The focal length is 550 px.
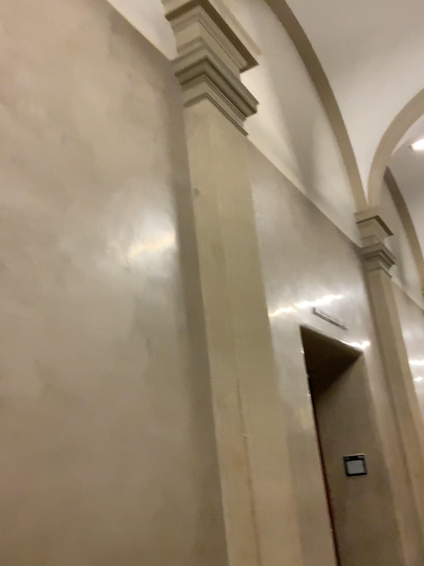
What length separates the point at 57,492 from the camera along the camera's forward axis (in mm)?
1967

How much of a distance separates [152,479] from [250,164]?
9.38 ft

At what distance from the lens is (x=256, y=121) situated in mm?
4765

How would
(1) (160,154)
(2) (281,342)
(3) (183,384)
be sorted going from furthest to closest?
1. (2) (281,342)
2. (1) (160,154)
3. (3) (183,384)

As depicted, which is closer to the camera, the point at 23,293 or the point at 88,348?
the point at 23,293

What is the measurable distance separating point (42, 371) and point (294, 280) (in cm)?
308

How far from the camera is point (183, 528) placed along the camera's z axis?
2557 mm

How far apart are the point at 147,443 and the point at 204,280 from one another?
1028 millimetres

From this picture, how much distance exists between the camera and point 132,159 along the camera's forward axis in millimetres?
2976

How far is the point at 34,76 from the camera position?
8.05ft

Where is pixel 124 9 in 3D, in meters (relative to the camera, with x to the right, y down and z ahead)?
(-0.52, -1.63, 3.31)

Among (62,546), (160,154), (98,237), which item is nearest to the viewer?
(62,546)

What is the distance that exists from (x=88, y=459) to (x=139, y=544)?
45 centimetres

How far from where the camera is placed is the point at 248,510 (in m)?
2.76

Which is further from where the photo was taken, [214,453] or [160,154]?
[160,154]

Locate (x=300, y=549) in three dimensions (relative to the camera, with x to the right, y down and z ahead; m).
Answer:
(0.56, 1.69, 3.47)

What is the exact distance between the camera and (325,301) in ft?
15.4

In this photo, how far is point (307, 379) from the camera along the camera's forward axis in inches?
172

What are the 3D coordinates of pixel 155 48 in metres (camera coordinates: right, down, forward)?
(-0.36, -1.51, 3.55)

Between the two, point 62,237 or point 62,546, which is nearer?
point 62,546

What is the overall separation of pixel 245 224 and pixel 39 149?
5.01ft

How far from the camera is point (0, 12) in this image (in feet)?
7.74

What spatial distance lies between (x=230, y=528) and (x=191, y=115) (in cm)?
252
